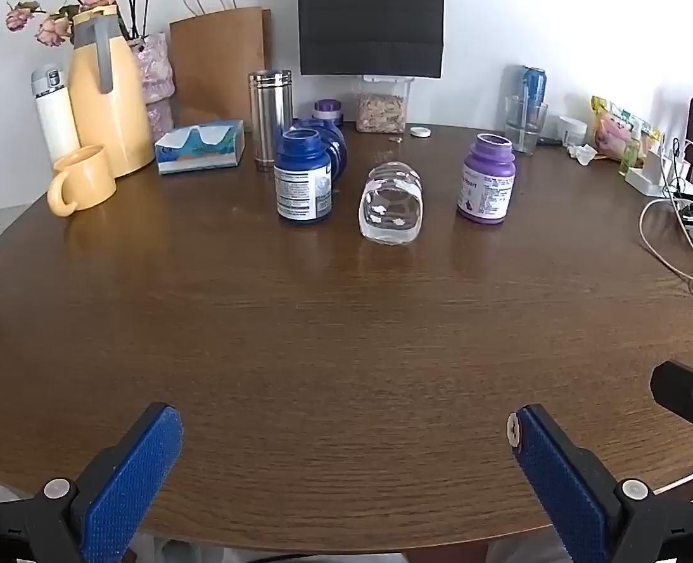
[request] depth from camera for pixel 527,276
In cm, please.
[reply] 37.4 centimeters.
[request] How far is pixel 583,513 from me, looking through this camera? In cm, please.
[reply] 5.9 centimeters.
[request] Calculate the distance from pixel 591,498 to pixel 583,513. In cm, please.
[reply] 0.4 centimeters.
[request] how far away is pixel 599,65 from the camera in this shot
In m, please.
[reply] 0.666 meters.
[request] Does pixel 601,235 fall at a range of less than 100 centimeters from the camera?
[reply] Yes.
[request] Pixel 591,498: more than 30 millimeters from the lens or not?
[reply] Yes.
